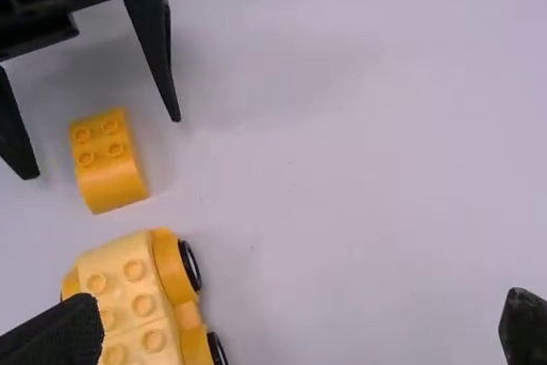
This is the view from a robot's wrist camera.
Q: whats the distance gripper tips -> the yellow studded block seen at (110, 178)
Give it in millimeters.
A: 170 millimeters
